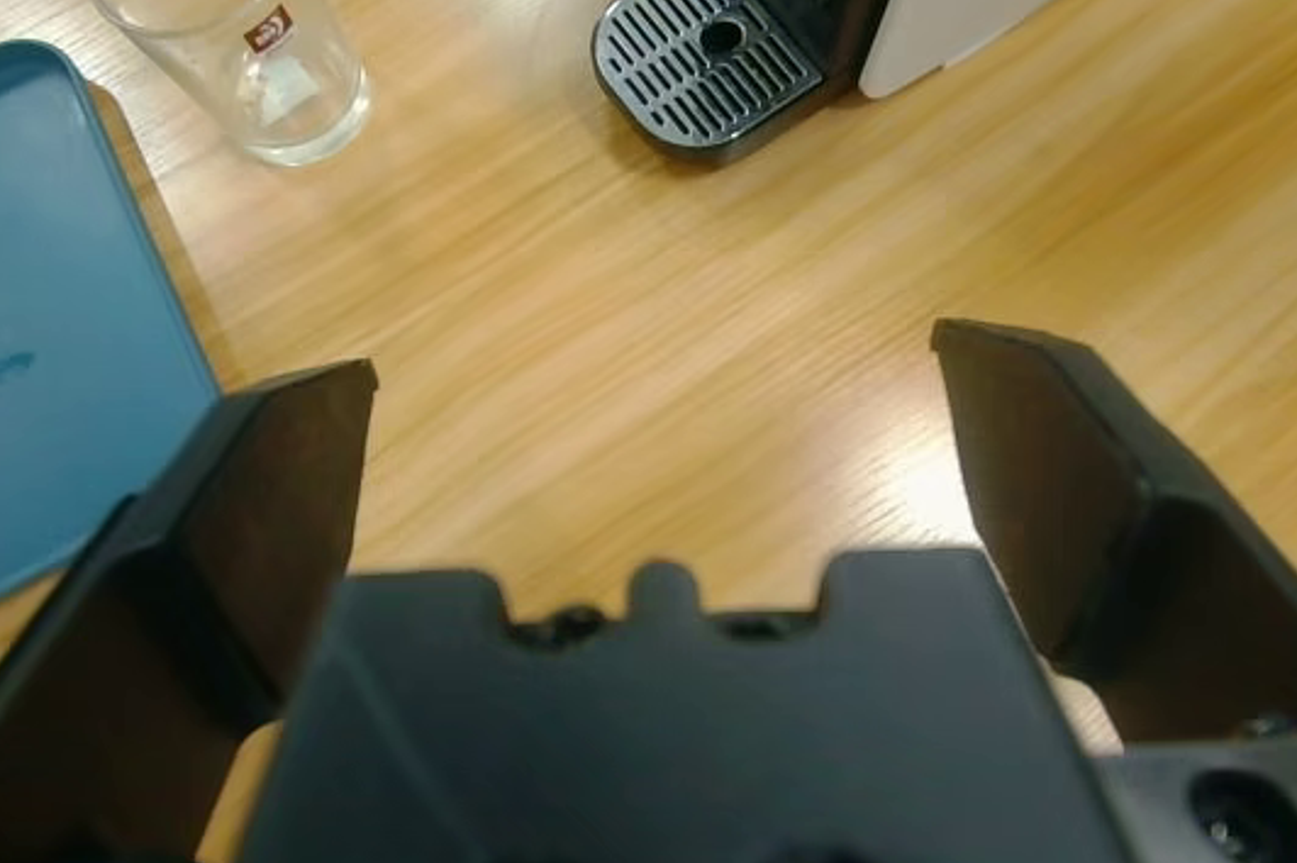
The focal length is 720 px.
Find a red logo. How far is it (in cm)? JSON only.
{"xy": [274, 28], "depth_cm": 25.5}
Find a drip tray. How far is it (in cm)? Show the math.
Location: (696, 62)
Edges: (635, 120), (761, 9)
Span in the image = √((761 - 635)² + (120 - 9)²) = 168 px
Physical span ≈ 7.3 cm
Depth = focal length · physical span / span in the image = 720 · 7.3 / 168 = 31.3 cm
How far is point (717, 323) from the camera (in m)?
0.304
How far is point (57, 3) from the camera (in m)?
0.342
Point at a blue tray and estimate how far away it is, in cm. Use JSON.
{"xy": [30, 366], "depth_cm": 30.1}
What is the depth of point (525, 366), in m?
0.301
